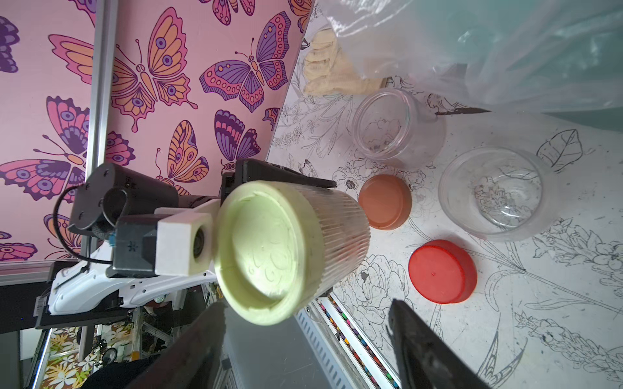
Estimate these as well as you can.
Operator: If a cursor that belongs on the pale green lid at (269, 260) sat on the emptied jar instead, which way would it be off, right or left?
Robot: Right
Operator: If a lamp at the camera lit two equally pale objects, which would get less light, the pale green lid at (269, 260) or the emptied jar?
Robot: The emptied jar
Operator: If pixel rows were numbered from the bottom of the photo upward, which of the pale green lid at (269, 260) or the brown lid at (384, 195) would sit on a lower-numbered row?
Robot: The pale green lid
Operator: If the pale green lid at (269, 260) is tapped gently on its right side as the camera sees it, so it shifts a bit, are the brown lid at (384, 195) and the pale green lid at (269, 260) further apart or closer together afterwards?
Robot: Further apart
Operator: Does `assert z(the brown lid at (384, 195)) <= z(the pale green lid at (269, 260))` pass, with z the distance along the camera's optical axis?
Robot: No
